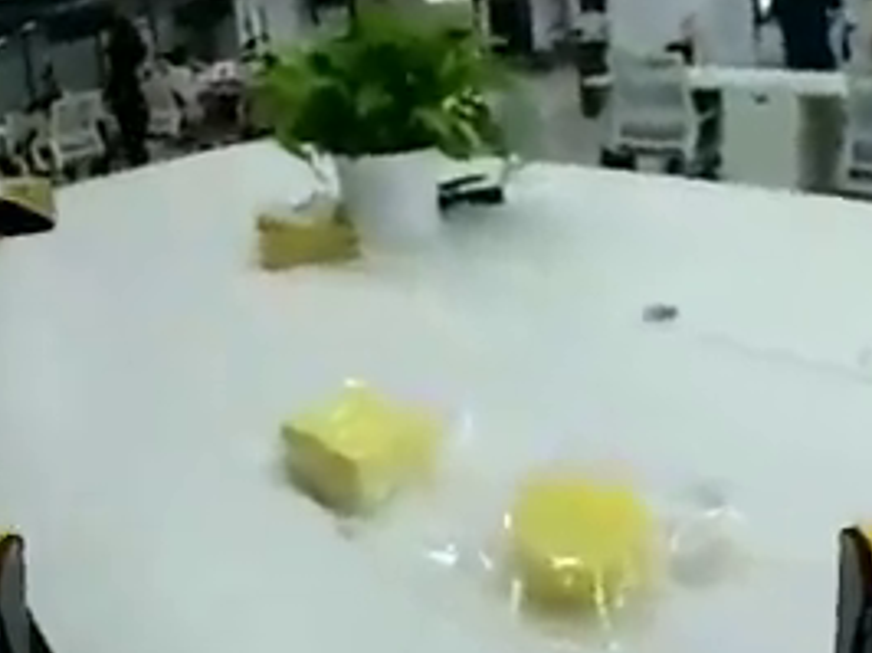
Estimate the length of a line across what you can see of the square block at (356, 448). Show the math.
Actual size ≈ 10.4 cm
Edges: (295, 481), (429, 410)
Apparent size = √((429 - 295)² + (481 - 410)²) = 152 px
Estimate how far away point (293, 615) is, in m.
0.333
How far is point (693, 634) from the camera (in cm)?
28.8
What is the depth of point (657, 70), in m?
3.466
